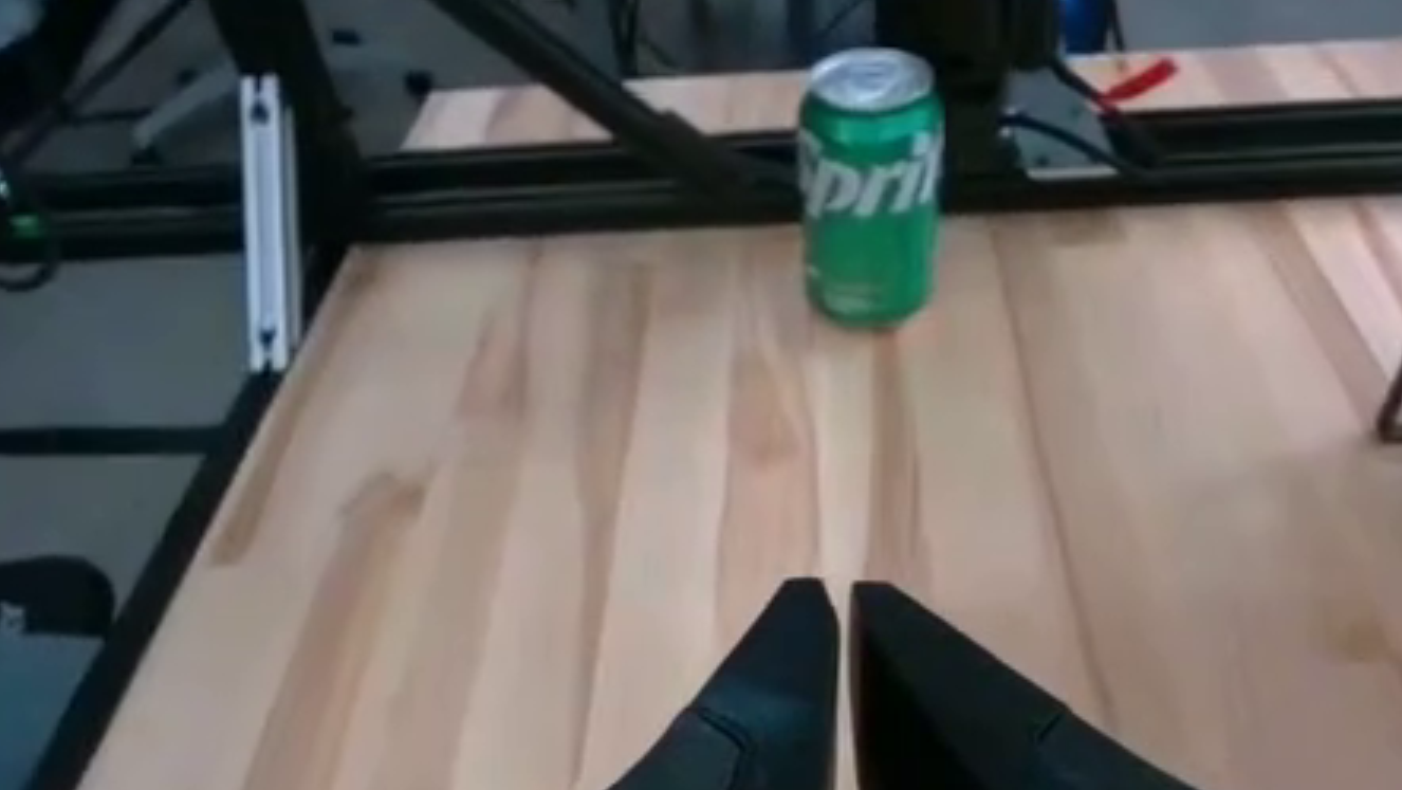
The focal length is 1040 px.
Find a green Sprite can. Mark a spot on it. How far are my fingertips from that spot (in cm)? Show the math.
Where the fingertips would meet: at (860, 636), depth ≈ 10.9 cm
Green Sprite can: at (870, 128), depth ≈ 44.3 cm
Ahead = object depth - fingertip depth = 44.3 - 10.9 = 33.4 cm
Right of the fingertips ≈ 3.7 cm
Down from the fingertips ≈ -16.1 cm
Distance = √(ahead² + right² + down²) = √(33.4² + 3.7² + (-16.1)²) = 37.3 cm
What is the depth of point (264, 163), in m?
0.538
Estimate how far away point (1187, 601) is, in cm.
39.7
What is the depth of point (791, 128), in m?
0.639
